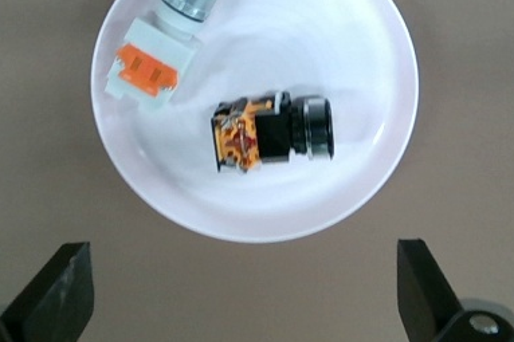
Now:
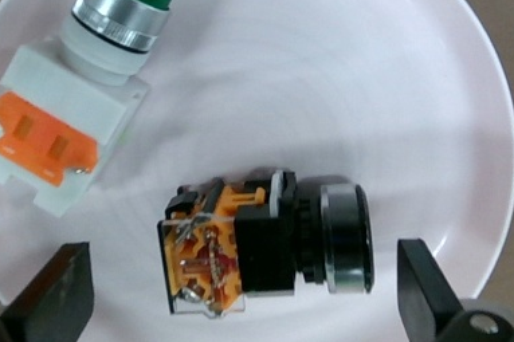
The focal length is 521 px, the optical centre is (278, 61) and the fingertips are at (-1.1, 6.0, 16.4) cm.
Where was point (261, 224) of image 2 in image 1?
[270, 117]
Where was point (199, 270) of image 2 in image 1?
[234, 146]
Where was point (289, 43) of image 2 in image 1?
[286, 16]
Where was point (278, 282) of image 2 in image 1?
[280, 151]
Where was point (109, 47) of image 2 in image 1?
[184, 18]
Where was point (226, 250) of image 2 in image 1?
[250, 134]
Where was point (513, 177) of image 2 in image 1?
[415, 95]
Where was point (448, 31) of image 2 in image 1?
[379, 9]
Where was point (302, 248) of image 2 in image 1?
[293, 132]
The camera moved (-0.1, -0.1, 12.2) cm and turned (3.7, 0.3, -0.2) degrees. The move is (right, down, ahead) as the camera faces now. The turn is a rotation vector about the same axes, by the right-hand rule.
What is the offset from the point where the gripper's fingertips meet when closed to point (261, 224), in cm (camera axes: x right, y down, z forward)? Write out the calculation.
Same point in image 1: (270, 117)
Lens distortion: small
Without the rotation = (270, 117) rotated by (-3.7, -0.3, 0.2) degrees = (267, 151)
Shift in y = 151 - 224 = -73 px
Pixels from centre = 151 - 61 = 90 px
Depth = (focal length * move down - pixels from centre * move ahead) / shift = (521 * (-0.1) - 90 * 12.2) / (-73) = (-52.1 - 1098) / (-73) = -1150.1 / (-73) = 15.8 cm
Right of the camera = (x - centre x) * depth / focal length = (261 - 278) * 15.8 / 521 = -0.5 cm
Down from the camera = (y - centre y) * depth / focal length = (224 - 61) * 15.8 / 521 = 4.9 cm
From the fingertips = (right, down, depth) - fingertips = (-0.5, 4.9, 15.8) - (-1.1, 6.0, 16.4) = (0.6, -1.1, -0.6) cm
Would closing now pinch that exact spot? maybe
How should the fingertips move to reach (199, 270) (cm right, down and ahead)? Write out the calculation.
Same point in image 1: (234, 146)
Lens distortion: small
Without the rotation = (234, 146) rotated by (-3.7, -0.3, 0.2) degrees = (230, 181)
Shift in y = 181 - 270 = -89 px
Pixels from centre = 181 - 61 = 120 px
Depth = (focal length * move down - pixels from centre * move ahead) / shift = (521 * (-0.1) - 120 * 12.2) / (-89) = (-52.1 - 1464) / (-89) = -1516.1 / (-89) = 17.0 cm
Right of the camera = (x - centre x) * depth / focal length = (199 - 278) * 17.0 / 521 = -2.6 cm
Down from the camera = (y - centre y) * depth / focal length = (270 - 61) * 17.0 / 521 = 6.8 cm
From the fingertips = (right, down, depth) - fingertips = (-2.6, 6.8, 17.0) - (-1.1, 6.0, 16.4) = (-1.5, 0.8, 0.6) cm
Would closing now pinch that exact spot? maybe
